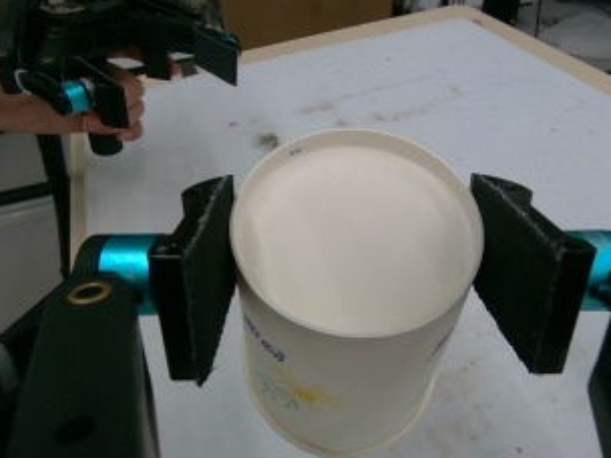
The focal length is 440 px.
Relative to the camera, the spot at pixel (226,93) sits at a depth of 0.492m.
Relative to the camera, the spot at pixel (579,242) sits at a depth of 0.070m.
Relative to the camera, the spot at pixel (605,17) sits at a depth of 2.238m.
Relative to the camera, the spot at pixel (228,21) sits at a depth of 1.702m.
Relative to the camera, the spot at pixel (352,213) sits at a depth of 0.091m.
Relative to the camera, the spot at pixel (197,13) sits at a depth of 0.289m.
